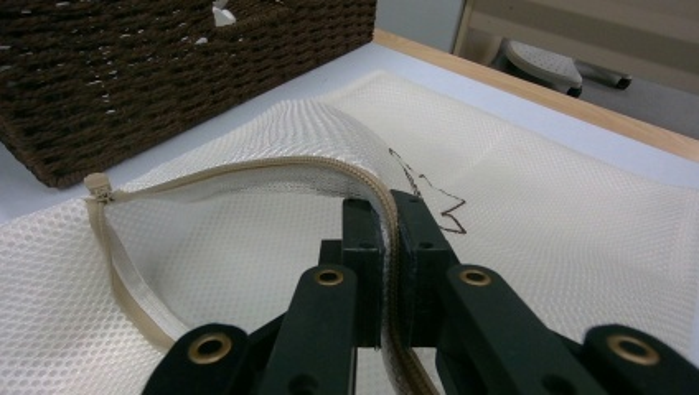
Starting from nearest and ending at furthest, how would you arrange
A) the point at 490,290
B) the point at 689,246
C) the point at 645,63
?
1. the point at 490,290
2. the point at 689,246
3. the point at 645,63

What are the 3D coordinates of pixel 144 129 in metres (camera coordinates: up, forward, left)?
(0.051, 0.265, 0.152)

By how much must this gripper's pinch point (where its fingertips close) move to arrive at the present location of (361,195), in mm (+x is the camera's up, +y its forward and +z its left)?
(7, -4, 5)

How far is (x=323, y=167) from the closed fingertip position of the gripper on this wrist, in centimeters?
2.4

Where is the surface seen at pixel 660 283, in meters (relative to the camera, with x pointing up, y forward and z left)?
(-0.051, 0.209, -0.183)

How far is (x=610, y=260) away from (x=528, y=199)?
0.061 metres

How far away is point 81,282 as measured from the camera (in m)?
0.168

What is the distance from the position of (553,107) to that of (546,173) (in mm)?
146

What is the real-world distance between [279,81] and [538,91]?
11.61 inches

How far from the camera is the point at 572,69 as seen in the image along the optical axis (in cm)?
158.3

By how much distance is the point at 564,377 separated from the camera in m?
0.046

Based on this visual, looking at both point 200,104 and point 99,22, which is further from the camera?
point 200,104

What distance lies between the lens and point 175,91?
27.0cm

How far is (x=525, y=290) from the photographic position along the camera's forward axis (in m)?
0.201

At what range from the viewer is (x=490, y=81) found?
0.416 meters

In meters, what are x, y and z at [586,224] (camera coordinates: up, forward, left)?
(-0.019, 0.240, -0.160)

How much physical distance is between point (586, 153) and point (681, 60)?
1.177 metres

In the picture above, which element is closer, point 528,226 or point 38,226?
point 38,226

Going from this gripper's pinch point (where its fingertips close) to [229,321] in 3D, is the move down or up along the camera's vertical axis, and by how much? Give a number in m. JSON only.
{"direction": "down", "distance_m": 0.057}

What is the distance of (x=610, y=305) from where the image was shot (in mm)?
196

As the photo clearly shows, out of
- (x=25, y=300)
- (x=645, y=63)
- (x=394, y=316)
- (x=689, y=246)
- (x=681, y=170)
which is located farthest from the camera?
(x=645, y=63)

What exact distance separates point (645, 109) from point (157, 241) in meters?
1.930

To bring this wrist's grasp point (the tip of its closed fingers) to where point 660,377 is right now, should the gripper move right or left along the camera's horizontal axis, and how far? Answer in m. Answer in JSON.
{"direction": "right", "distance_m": 0.034}

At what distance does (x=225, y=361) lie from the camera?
0.173 ft

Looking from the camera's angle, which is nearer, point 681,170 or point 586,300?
point 586,300

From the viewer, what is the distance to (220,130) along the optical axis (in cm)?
29.9

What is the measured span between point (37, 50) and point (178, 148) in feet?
0.331
